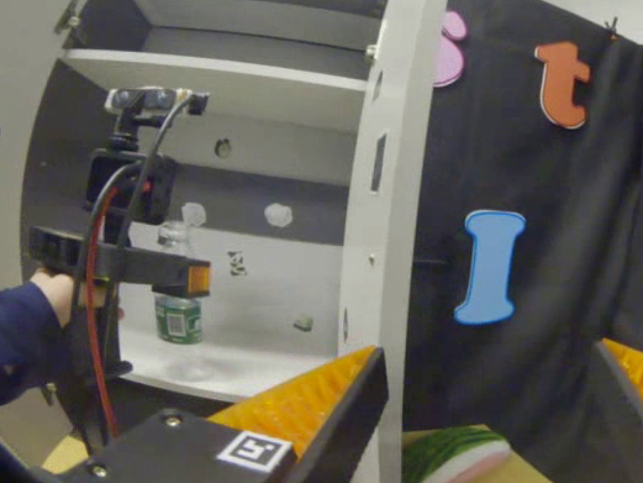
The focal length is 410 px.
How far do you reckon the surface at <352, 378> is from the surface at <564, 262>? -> Around 0.863 metres.
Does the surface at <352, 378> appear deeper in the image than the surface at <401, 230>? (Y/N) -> N
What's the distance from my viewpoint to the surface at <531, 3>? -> Estimated at 0.761 metres.
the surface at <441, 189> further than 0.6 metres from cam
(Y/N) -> Y
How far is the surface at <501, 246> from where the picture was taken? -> I'd estimate 0.808 metres.
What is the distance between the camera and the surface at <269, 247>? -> 0.723 metres from the camera.
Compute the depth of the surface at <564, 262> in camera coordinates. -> 0.796 metres from the camera.
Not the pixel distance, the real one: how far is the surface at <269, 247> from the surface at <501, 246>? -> They're about 0.500 metres apart.
